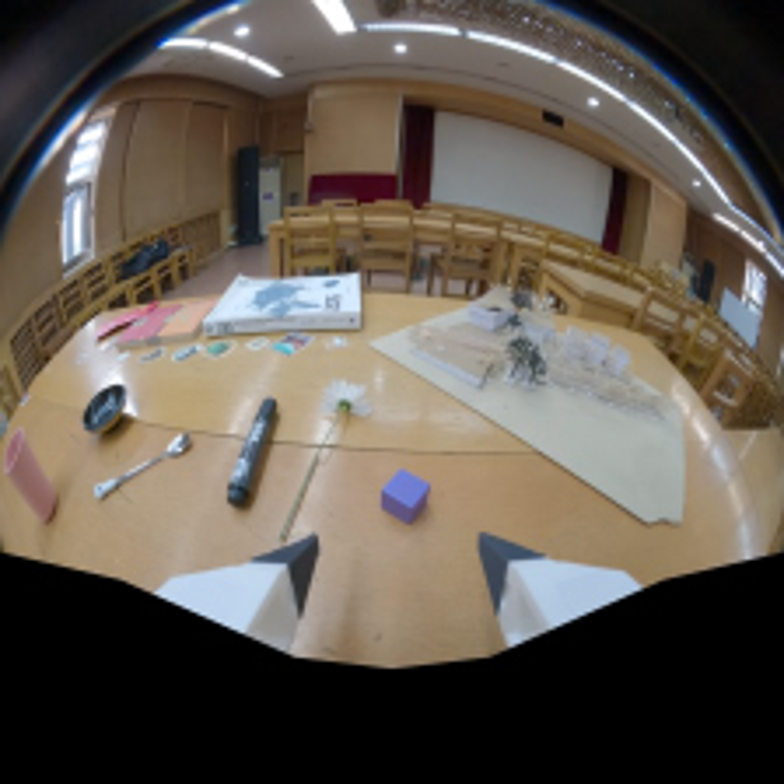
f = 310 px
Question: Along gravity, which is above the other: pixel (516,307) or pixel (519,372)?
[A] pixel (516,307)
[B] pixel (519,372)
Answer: A

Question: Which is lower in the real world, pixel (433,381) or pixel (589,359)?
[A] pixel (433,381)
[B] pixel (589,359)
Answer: A

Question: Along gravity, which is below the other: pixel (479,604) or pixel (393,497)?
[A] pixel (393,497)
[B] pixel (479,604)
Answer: B

